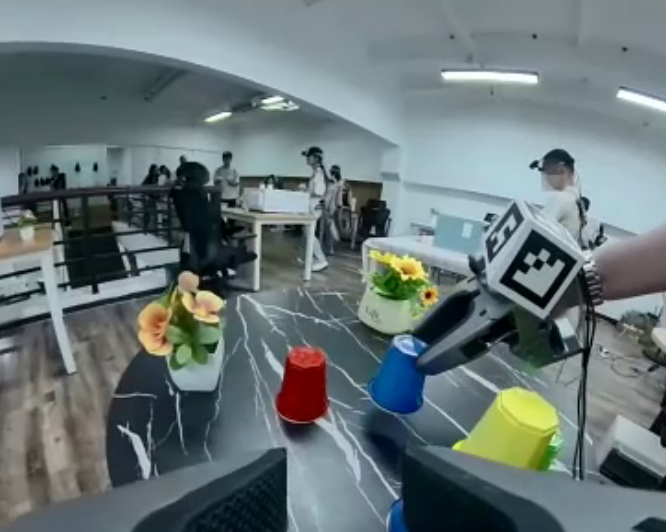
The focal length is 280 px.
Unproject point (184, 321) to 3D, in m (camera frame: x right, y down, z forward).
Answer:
(-0.173, 0.060, 0.299)

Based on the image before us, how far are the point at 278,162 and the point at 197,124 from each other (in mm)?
1915

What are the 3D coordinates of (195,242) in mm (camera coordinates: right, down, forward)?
(-1083, -212, 2114)

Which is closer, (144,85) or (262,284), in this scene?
(262,284)

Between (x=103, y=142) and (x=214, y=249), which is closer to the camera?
(x=214, y=249)

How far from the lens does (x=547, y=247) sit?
0.189m

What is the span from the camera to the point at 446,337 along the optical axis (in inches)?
10.50

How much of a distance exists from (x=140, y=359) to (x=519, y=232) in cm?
53.1

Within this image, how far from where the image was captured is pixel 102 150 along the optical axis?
13.628ft

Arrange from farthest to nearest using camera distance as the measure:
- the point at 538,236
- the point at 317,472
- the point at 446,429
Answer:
the point at 446,429 → the point at 317,472 → the point at 538,236

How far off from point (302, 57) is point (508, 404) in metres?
4.048

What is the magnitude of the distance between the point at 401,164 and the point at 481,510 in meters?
5.640

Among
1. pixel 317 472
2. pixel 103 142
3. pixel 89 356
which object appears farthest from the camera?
pixel 103 142

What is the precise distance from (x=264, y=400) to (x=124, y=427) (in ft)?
0.608

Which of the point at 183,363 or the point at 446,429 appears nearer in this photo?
the point at 183,363

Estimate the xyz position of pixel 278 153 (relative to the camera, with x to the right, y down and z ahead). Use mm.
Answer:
(-1182, -2484, 6017)

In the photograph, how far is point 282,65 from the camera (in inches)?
117.70

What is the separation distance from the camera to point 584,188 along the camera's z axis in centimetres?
337.8

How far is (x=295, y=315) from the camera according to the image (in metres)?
0.630

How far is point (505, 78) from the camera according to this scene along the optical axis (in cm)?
299.3

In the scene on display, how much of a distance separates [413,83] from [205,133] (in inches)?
167.59

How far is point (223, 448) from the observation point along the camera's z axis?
26.0 centimetres

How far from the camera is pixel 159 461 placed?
22.6 centimetres
